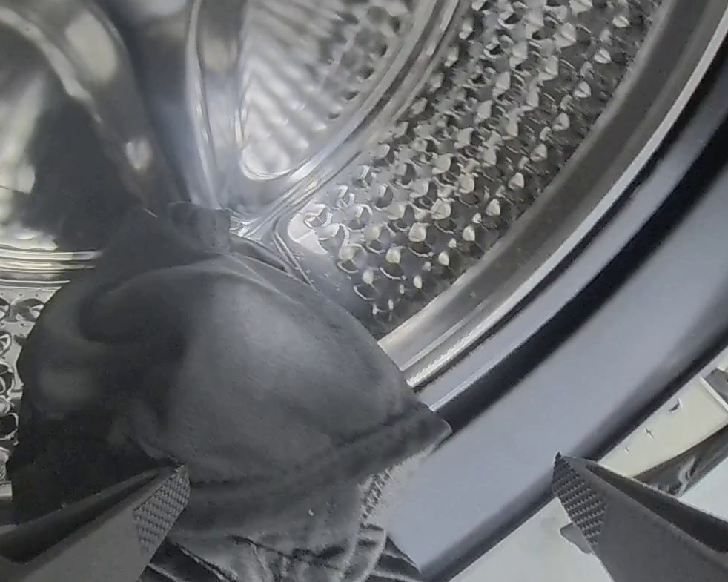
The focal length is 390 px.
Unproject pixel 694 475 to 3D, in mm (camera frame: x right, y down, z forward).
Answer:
(394, 225, 347)

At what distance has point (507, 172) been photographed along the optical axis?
0.265m

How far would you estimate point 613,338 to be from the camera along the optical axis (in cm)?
13.7

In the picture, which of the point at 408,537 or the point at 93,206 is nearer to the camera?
the point at 408,537

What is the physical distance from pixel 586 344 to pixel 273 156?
0.275m

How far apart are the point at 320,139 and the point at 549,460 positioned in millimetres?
321

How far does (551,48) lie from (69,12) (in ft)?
0.963

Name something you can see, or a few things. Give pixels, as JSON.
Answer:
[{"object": "dark grey garment", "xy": [245, 404]}]

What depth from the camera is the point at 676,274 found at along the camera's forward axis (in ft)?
0.391

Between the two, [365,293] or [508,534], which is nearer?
[508,534]

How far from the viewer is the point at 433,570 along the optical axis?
0.425 ft

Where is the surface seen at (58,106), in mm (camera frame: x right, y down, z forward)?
(-178, -106, 173)

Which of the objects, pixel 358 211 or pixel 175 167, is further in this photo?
pixel 358 211

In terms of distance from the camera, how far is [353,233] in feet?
1.079

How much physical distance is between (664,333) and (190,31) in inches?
10.69

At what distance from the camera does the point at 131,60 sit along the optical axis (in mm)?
174

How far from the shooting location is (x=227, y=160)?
0.897 ft

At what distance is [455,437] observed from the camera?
0.160m
